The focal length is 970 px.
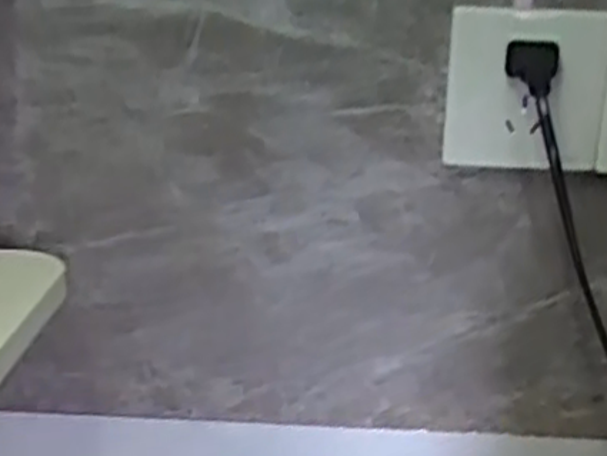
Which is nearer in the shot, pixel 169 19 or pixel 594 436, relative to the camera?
pixel 169 19

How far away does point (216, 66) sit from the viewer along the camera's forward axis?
554 mm

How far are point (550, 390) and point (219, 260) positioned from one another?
223 mm

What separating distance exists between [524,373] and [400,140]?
6.72 inches

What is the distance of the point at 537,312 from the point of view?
1.921ft

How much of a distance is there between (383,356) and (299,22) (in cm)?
21.3

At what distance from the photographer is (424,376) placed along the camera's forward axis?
0.611 m

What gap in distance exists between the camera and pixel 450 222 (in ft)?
1.868

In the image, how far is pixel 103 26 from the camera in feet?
1.863

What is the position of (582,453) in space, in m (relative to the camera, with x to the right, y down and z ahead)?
(0.180, 0.146, 0.616)

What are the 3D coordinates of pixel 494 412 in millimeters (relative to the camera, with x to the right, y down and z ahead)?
(123, 118, 614)

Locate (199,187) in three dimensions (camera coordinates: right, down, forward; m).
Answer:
(-0.062, -0.024, 0.583)

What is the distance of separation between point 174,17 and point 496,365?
28.3cm

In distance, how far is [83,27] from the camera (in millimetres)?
570

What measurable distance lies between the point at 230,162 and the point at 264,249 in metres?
0.059

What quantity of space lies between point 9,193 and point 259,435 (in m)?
0.222

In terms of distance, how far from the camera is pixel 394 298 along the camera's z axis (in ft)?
1.930

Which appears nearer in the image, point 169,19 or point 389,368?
point 169,19

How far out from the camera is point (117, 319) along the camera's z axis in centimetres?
61.9

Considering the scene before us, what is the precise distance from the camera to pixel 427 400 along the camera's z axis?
0.618 metres
